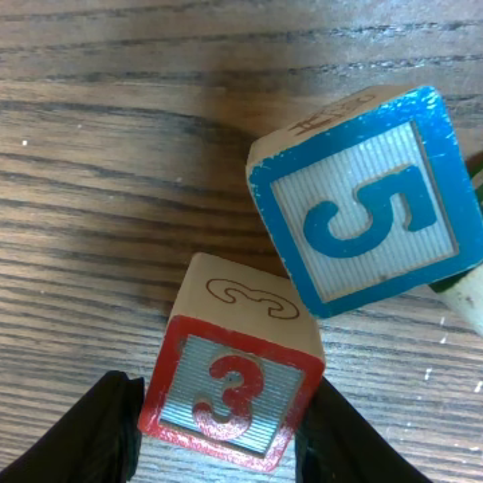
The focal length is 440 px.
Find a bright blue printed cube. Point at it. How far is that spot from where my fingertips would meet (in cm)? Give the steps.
Where the fingertips would meet: at (198, 396), depth ≈ 9.5 cm
Bright blue printed cube: at (360, 185), depth ≈ 6.6 cm
Ahead = object depth − fingertip depth = 6.6 − 9.5 = -2.9 cm
Right of the fingertips ≈ 2.5 cm
Down from the fingertips ≈ -4.2 cm
Distance = √(ahead² + right² + down²) = √((-2.9)² + 2.5² + (-4.2)²) = 5.7 cm
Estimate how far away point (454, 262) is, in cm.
6.8
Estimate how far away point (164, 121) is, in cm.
9.6
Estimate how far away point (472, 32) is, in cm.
8.3
